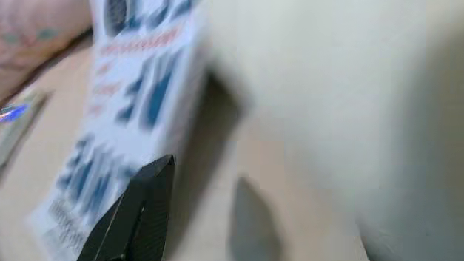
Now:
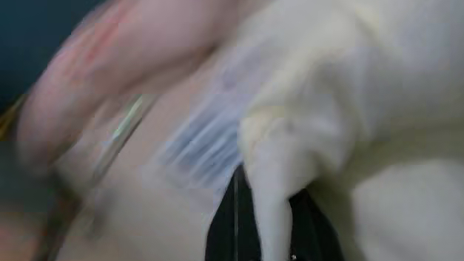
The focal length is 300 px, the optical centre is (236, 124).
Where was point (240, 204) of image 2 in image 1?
on the gripper
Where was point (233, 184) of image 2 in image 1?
on the gripper
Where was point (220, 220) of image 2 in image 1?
on the gripper
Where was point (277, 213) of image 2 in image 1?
moved
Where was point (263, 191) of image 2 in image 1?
moved
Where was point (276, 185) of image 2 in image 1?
moved
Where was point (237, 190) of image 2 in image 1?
on the gripper
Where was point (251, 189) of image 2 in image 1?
moved
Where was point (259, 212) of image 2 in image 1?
moved
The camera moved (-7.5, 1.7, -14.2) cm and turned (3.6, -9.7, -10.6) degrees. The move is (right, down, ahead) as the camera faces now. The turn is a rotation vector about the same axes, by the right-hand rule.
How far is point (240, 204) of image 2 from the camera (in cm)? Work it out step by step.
In image 1: it moves with the camera, so can't triangulate
Depth ≈ 7.0 cm
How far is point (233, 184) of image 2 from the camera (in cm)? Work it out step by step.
In image 1: it moves with the camera, so can't triangulate
Depth ≈ 7.3 cm
